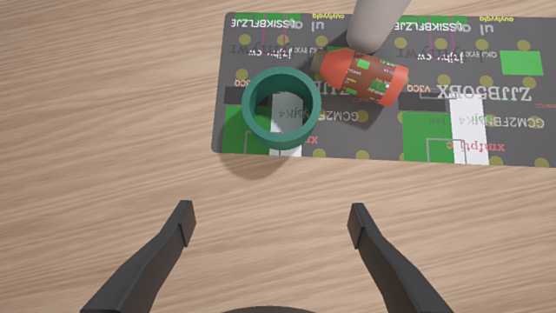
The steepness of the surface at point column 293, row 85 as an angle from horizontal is 90°.
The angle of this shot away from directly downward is 11°.
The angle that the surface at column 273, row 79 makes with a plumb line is 1°.
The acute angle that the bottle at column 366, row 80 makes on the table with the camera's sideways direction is 22°.
